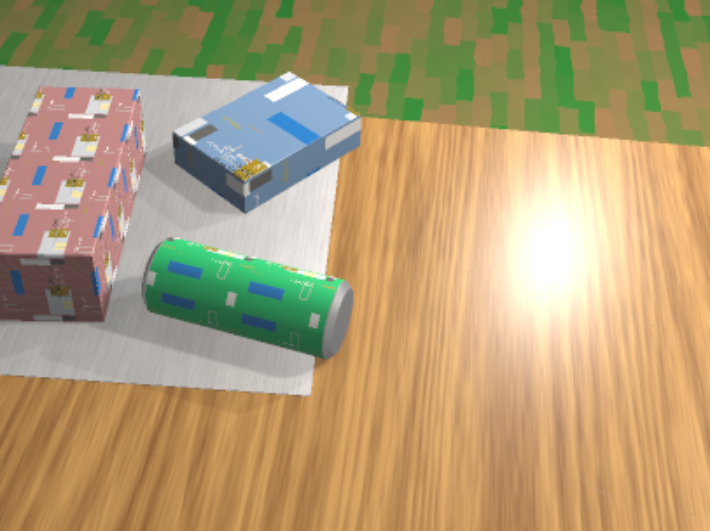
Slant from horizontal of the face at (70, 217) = 0°
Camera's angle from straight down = 46°
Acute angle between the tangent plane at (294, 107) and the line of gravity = 90°
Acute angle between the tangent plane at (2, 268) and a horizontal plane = 90°
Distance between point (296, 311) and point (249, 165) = 17.0 centimetres
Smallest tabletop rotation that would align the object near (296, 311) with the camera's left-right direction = 18°
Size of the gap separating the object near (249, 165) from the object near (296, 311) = 7.8 centimetres
